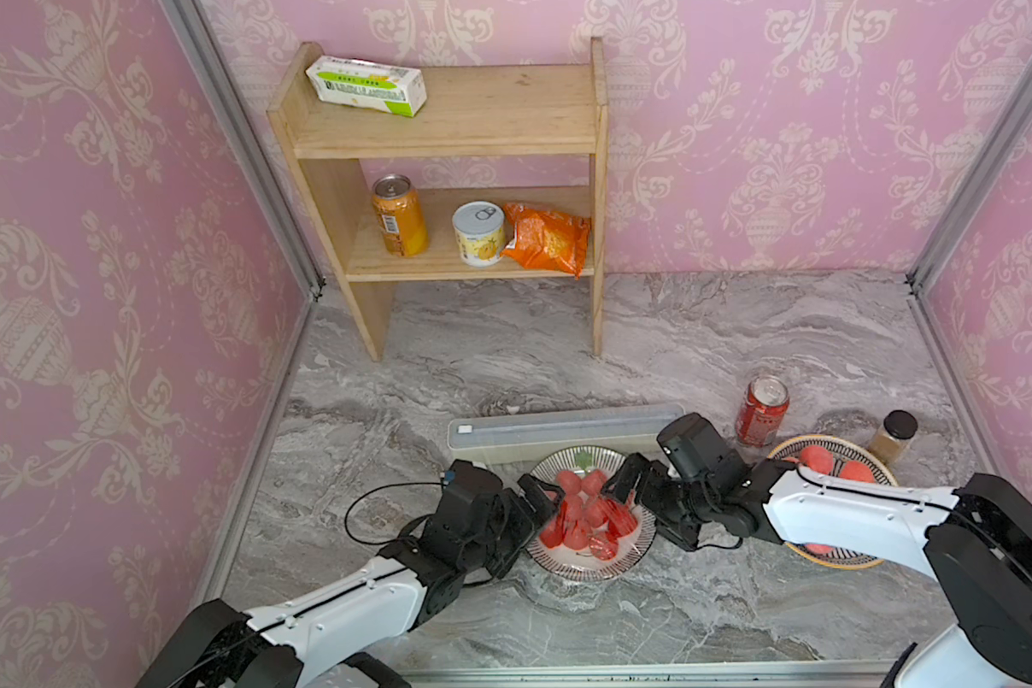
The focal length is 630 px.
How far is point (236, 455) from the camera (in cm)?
101.1
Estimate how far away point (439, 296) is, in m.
1.211
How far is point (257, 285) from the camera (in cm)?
108.0
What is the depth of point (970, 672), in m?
0.544
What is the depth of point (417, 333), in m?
1.156
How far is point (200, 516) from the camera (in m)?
0.926
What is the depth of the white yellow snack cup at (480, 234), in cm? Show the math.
Endpoints: (480, 199), (480, 268)
True span ≈ 10.3 cm
Span in pixels = 268 - 199 = 69 px
Distance from the camera = focal length * true span / span in pixels = 630 * 10.3 / 69 = 94.0 cm
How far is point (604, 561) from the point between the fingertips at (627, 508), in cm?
7.8
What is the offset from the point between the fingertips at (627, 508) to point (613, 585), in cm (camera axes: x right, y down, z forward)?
-2.1, 9.5, -2.9
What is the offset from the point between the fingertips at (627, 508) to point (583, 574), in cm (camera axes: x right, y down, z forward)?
-6.2, 7.5, -4.6
